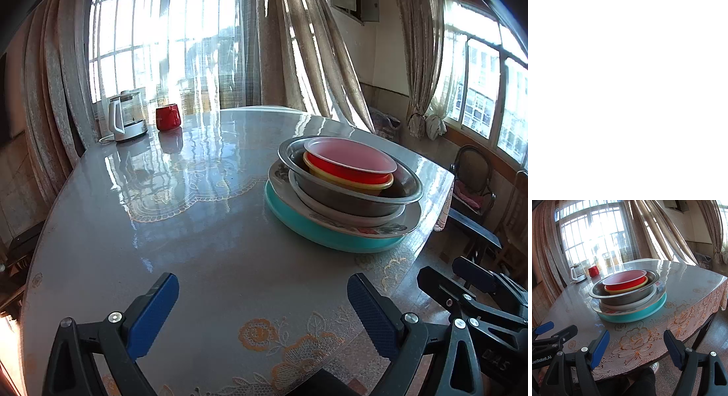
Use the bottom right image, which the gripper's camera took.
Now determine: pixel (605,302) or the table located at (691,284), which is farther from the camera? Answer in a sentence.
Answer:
Of pixel (605,302) and the table located at (691,284), the one sitting further away is the table located at (691,284).
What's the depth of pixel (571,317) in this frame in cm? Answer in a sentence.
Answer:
The scene depth at pixel (571,317) is 26.7 cm.
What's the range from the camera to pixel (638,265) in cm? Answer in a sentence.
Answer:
Seen from the camera, pixel (638,265) lies at a depth of 71.9 cm.
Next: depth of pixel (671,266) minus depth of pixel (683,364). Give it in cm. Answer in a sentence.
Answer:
Compared with pixel (683,364), pixel (671,266) is farther from the lens by 46.8 cm.
